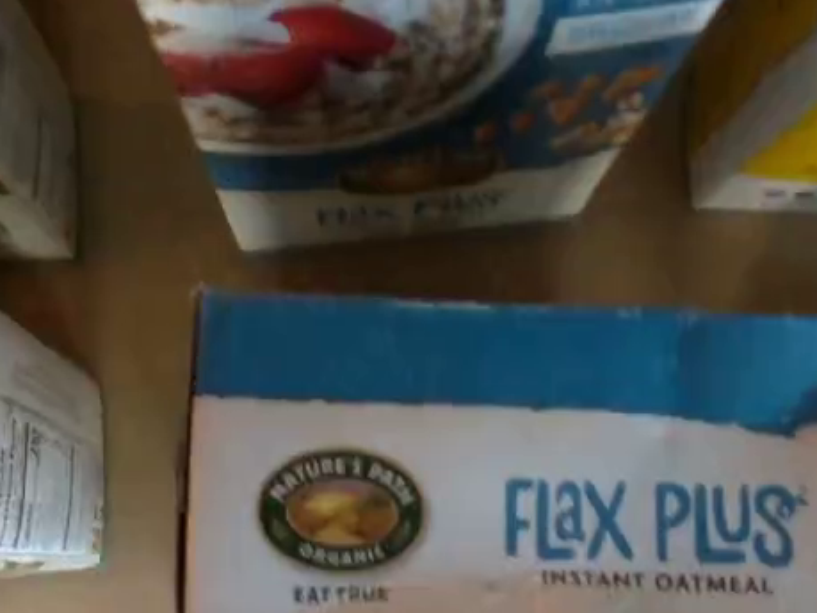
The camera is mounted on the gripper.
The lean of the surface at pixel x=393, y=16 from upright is 3°.
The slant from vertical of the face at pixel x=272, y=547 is 83°.
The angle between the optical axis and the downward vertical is 12°.
